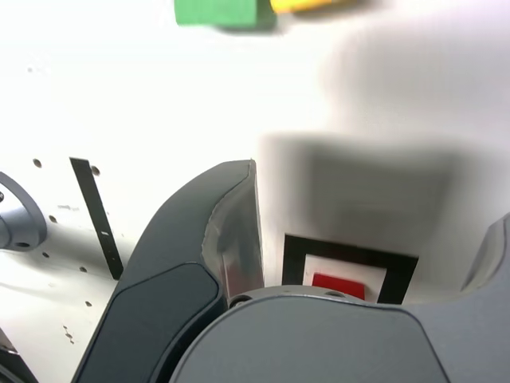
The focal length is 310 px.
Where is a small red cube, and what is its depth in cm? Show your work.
Position in the image: (339, 285)
Edges: (313, 277), (364, 291)
Size in the image = √((364 - 313)² + (291 - 277)²) = 53 px
Physical size ≈ 4.1 cm
Depth = focal length × physical size / size in the image = 310 × 4.1 / 53 = 24.0 cm
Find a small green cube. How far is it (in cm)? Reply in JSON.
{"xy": [217, 12], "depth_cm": 13.8}
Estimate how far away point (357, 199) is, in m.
0.210
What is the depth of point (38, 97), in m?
0.242
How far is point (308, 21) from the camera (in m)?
0.164
